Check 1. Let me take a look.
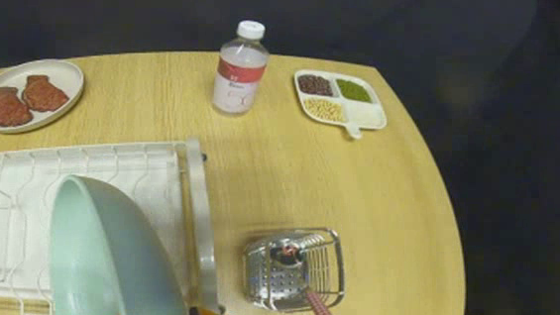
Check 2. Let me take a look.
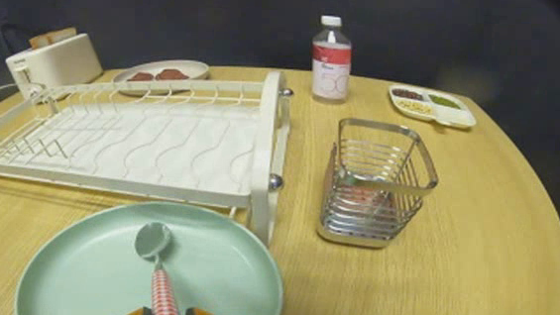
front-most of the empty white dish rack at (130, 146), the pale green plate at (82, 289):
pale green plate
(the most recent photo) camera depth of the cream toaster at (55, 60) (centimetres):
51.2
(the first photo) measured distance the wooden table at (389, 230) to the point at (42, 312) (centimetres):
49.2
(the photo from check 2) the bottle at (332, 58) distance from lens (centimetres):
47.8
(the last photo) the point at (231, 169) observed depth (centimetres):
37.5
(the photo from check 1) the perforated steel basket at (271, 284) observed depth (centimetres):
34.1
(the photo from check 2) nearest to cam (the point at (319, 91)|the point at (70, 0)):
point at (319, 91)
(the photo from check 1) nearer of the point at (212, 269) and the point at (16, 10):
point at (212, 269)
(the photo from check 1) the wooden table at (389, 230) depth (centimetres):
46.7
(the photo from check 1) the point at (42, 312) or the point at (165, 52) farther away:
point at (165, 52)
